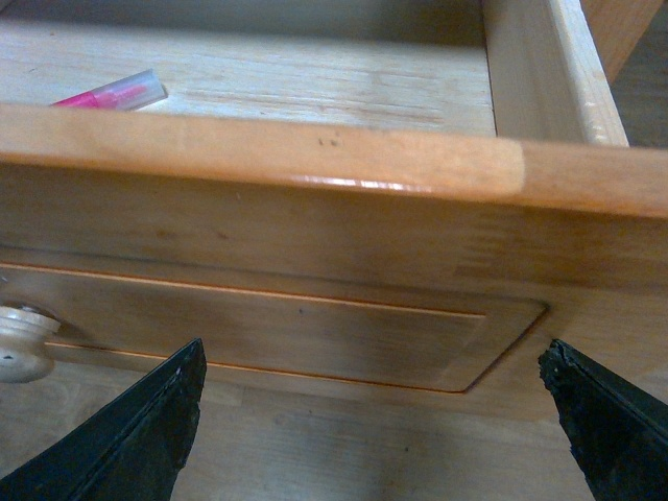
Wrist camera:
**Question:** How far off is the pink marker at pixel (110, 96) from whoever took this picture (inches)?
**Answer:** 8.8 in.

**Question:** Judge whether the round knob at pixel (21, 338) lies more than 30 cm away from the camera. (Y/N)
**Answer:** N.

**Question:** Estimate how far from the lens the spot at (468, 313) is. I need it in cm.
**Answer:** 9.4 cm.

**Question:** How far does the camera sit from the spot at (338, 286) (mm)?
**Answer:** 89 mm.

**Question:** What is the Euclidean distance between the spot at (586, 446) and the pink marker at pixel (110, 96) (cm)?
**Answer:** 25.6 cm.

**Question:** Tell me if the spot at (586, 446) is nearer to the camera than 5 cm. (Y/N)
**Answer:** N.

